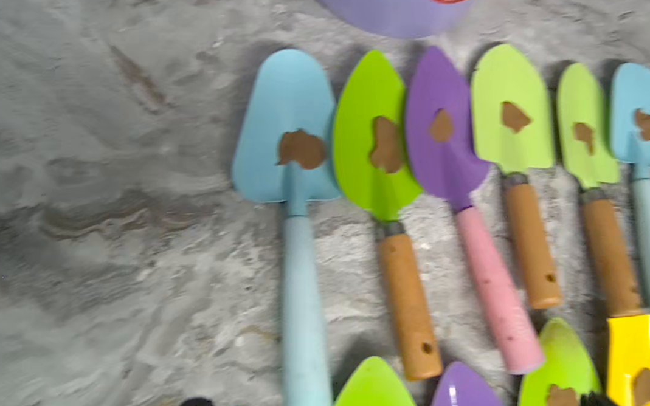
- is the camera less than 20 inches away from the surface at <202, 253>
- yes
- What's the as-the-crow-flies distance from the surface at <257, 152> to the surface at <187, 214>? Roughly is fine.
- 2 inches
- Can you tell if the surface at <257, 152> is more than 5 inches away from the camera?
- yes
